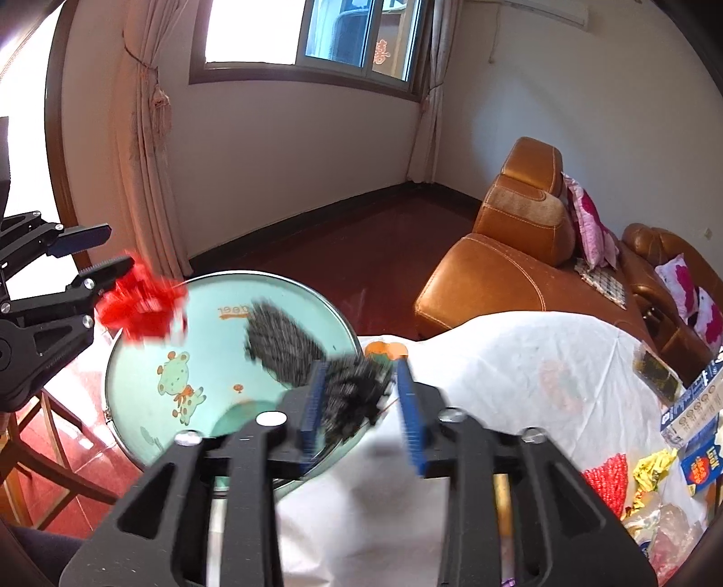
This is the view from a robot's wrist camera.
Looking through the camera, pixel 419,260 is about 159.4 centimeters away.
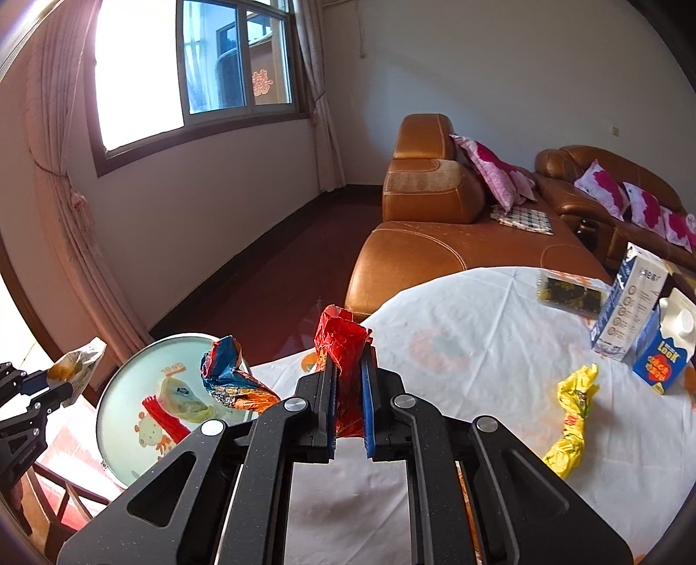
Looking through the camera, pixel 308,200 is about 232.7 centimeters away.
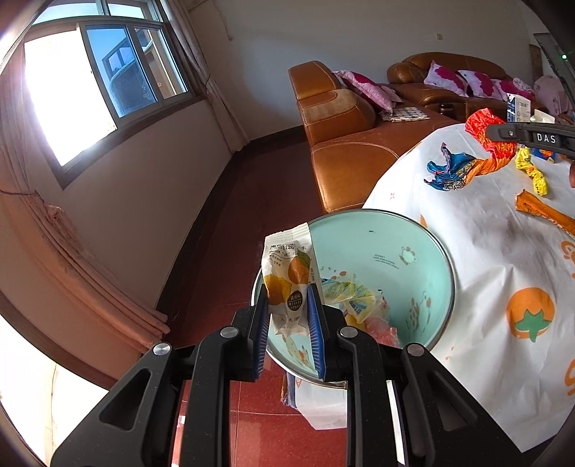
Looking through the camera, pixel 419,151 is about 34.4 centimeters away.
